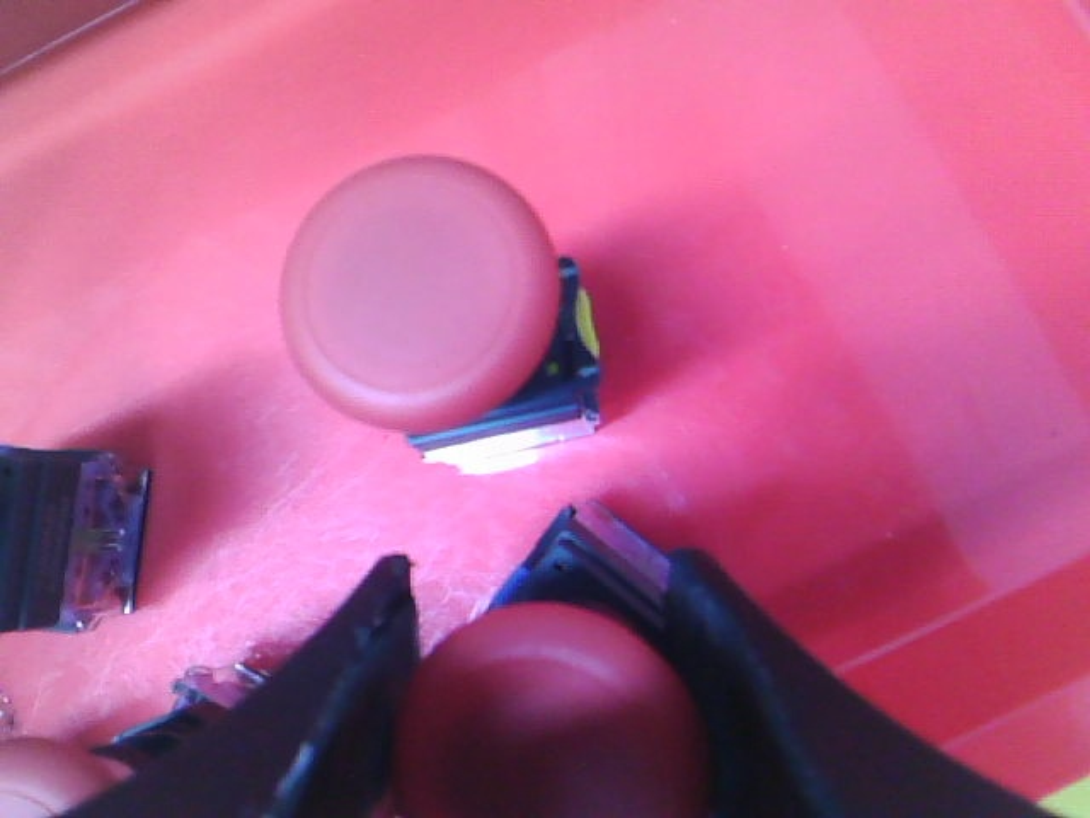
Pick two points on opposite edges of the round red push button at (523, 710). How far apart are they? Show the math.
Physical size ≈ 3.2 cm
Edges: (404, 710), (694, 710)
Apparent size = 694 - 404 = 290 px
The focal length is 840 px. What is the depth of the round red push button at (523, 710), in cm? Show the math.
Distance from the camera = focal length · physical size / apparent size = 840 · 3.2 / 290 = 9.3 cm
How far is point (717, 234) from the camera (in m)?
0.189
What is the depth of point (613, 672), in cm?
8.9
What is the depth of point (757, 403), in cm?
18.1
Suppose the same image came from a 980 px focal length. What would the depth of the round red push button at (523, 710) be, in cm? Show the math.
Distance from the camera = focal length · physical size / apparent size = 980 · 3.2 / 290 = 10.8 cm
